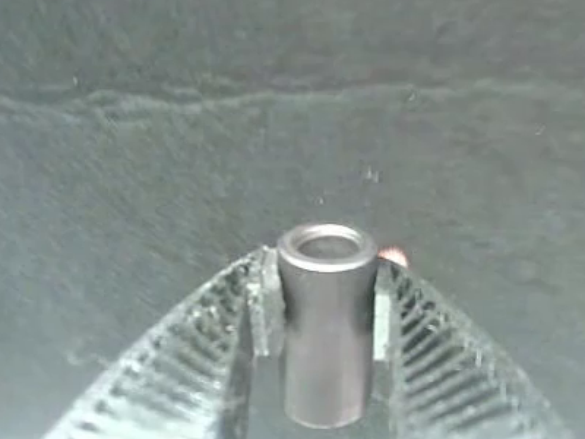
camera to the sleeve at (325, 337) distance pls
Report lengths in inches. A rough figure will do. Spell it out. Five inches.
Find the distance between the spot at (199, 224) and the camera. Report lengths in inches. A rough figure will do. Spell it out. Ten inches.
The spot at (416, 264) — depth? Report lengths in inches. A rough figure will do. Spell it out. Nine inches.
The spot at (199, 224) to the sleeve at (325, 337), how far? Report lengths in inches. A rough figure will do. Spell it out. Five inches.
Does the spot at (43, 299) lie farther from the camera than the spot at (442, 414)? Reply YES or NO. YES.
